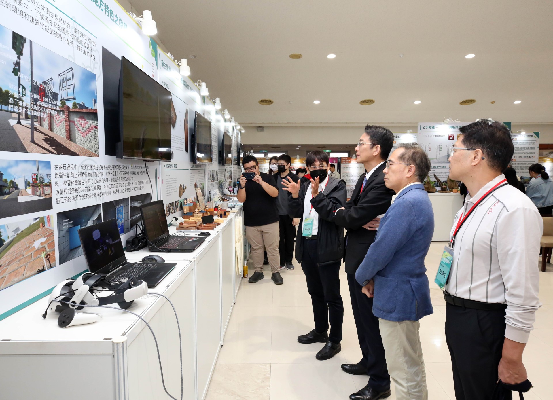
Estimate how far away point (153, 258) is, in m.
1.610
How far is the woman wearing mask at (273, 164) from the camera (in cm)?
548.8
